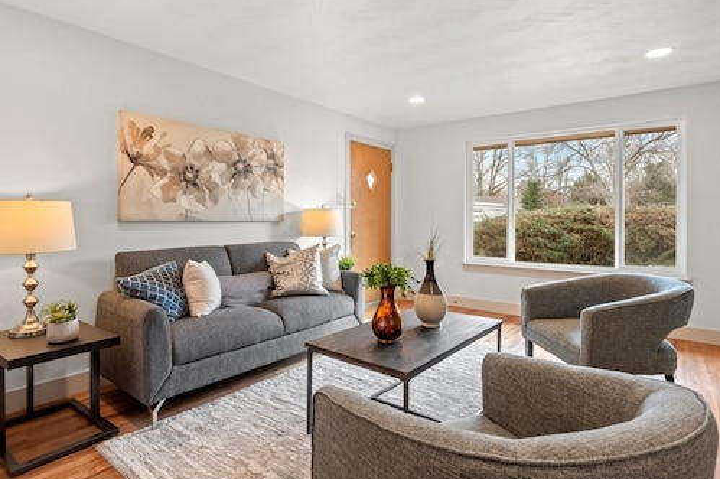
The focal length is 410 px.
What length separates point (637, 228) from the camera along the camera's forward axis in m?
4.14

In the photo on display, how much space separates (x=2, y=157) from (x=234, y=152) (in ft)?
5.11

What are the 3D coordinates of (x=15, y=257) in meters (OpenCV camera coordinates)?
(-2.00, 0.10, 2.33)

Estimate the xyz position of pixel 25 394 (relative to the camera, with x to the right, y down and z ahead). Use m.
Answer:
(-1.94, 0.89, 2.37)

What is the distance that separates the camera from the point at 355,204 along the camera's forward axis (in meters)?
4.94

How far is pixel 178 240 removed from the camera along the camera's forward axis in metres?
3.14

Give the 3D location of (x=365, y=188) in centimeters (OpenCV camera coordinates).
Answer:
(6, -65, 508)

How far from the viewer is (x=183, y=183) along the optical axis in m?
3.10

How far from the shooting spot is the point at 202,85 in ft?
10.6

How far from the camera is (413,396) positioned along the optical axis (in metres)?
2.67

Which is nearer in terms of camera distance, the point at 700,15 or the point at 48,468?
the point at 48,468

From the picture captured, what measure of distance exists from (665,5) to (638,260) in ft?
8.58

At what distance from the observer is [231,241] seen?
11.6ft

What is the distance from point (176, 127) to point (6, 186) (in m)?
1.12

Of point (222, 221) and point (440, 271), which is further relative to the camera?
point (440, 271)

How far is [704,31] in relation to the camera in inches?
104

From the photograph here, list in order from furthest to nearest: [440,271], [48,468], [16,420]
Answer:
[440,271], [16,420], [48,468]

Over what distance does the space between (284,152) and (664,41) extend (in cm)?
306

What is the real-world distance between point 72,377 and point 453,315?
2474mm

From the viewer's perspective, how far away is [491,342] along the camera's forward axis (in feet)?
12.3

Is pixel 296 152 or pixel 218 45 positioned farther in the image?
pixel 296 152

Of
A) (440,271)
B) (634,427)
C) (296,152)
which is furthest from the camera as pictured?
(440,271)

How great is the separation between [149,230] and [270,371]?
135 cm
